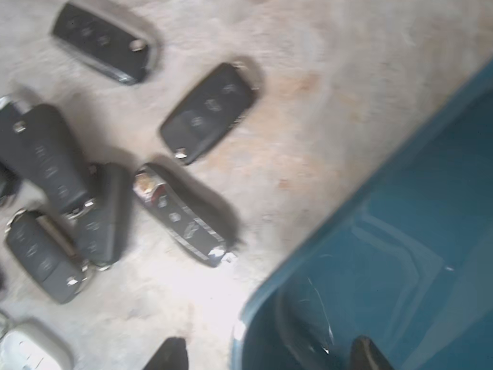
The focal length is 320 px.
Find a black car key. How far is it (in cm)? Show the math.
Pixel: (217, 104)
Edges: (191, 91), (229, 130)
Span in the image = sqrt((229 - 191)^2 + (130 - 91)^2) = 54 px
Real span ≈ 3.4 cm
Depth = focal length * real span / span in the image = 320 * 3.4 / 54 = 20.1 cm
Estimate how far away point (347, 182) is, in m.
0.21
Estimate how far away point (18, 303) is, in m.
0.25
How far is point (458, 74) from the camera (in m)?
0.20
